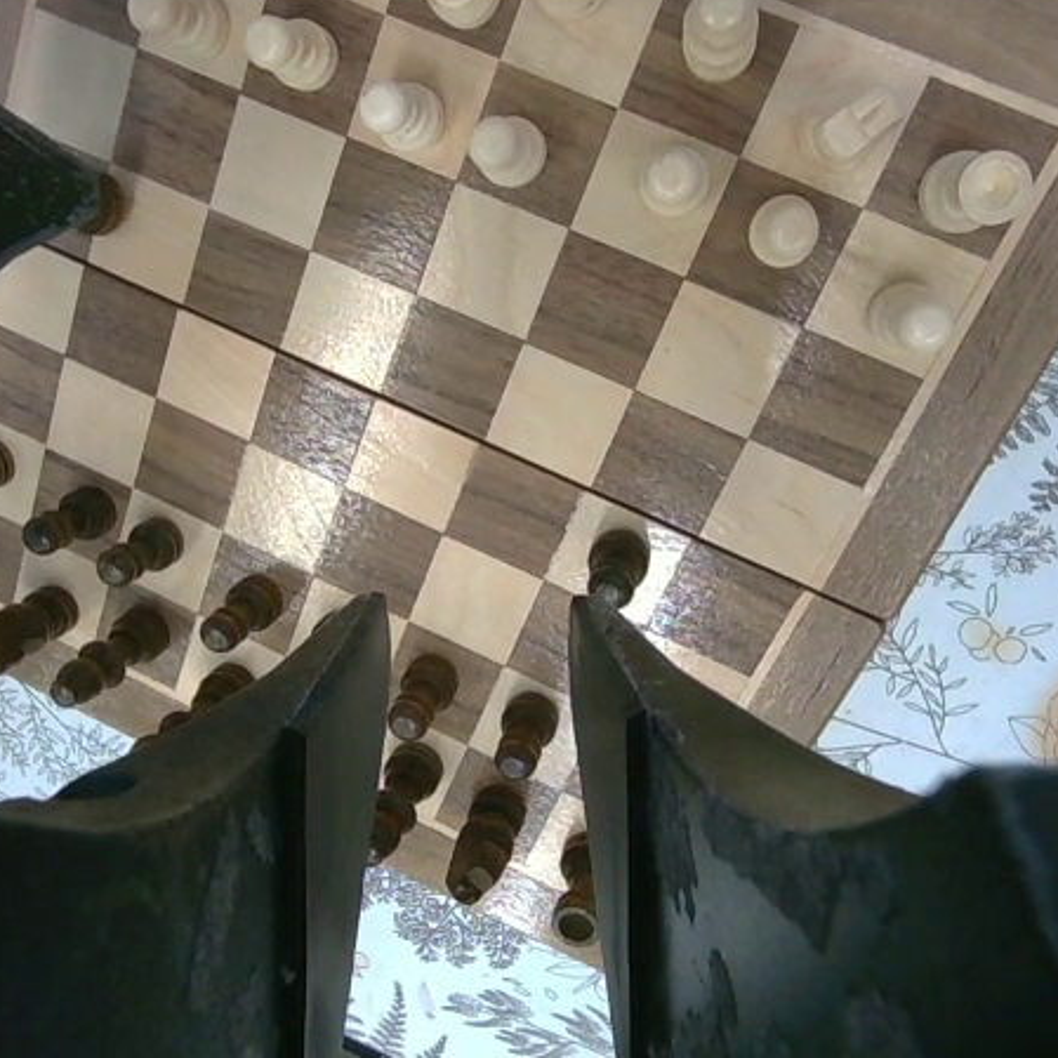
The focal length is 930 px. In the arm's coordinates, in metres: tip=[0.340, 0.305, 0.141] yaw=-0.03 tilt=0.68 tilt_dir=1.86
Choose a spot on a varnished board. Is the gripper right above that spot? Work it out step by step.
Varnished board: pixel (293, 474)
Where the gripper would land: (571, 490)
Offset right in the image ≈ -0.079 m
Offset up in the image ≈ 0.002 m
Image right, in the arm's axes = (cos(yaw), sin(yaw)) = (cos(-0.03), sin(-0.03)) = (1.000, -0.030)
Image up, in the arm's axes = (-sin(yaw), cos(yaw)) = (0.030, 1.000)
Move = offset right × image right + offset up × image up = -0.079 × (1.000, -0.030) + 0.002 × (0.030, 1.000) = (-0.079, 0.004) m
Target = tip + move = (0.340, 0.305) + (-0.079, 0.004) = (0.261, 0.309) m
Length of the move = √((-0.079)² + 0.004²) = 0.079 m
Lined up (within 0.02 m)? 0.079 ≥ 0.02, so no
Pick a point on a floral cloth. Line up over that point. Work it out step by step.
Floral cloth: pixel (1056, 635)
Where the gripper would land: (571, 490)
Offset right in the image ≈ 0.130 m
Offset up in the image ≈ -0.042 m
Image right, in the arm's axes = (cos(yaw), sin(yaw)) = (cos(-0.03), sin(-0.03)) = (1.000, -0.030)
Image up, in the arm's axes = (-sin(yaw), cos(yaw)) = (0.030, 1.000)
Move = offset right × image right + offset up × image up = 0.130 × (1.000, -0.030) + (-0.042) × (0.030, 1.000) = (0.129, -0.046) m
Target = tip + move = (0.340, 0.305) + (0.129, -0.046) = (0.469, 0.259) m
Length of the move = √(0.129² + (-0.046)²) = 0.137 m
Already lined up (within 0.02 m)? 0.137 ≥ 0.02, so no
